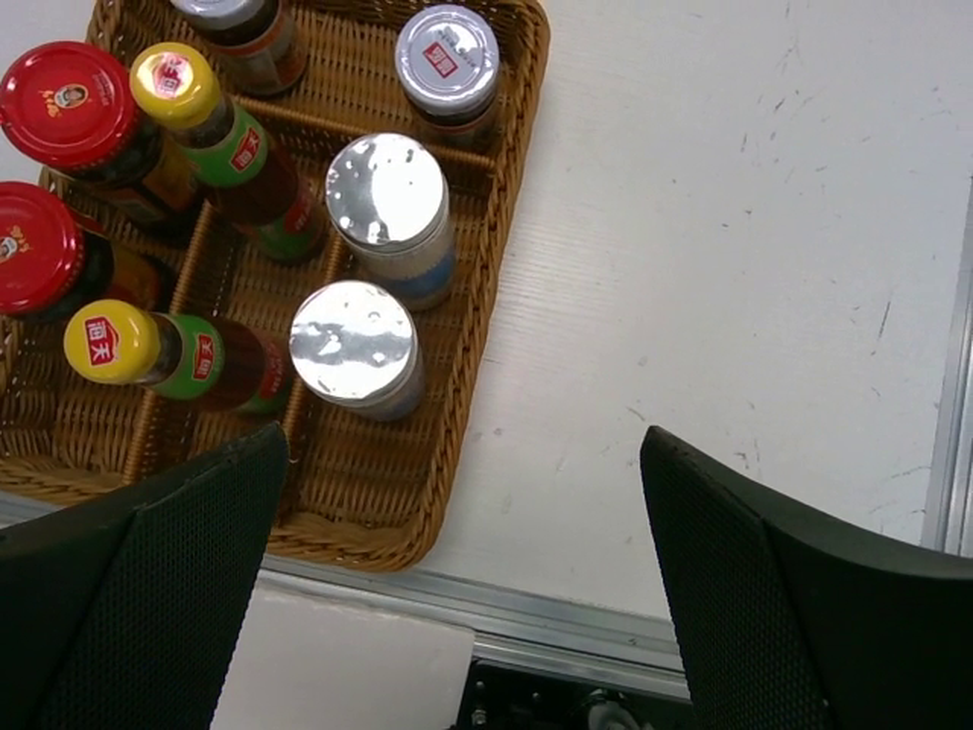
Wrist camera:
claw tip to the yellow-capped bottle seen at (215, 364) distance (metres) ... 0.187
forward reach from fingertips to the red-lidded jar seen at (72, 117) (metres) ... 0.200
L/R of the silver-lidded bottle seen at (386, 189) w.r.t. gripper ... left
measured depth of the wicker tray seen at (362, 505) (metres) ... 0.415
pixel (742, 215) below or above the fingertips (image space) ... above
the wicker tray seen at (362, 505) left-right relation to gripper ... left
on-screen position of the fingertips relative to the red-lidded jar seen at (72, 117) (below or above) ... below
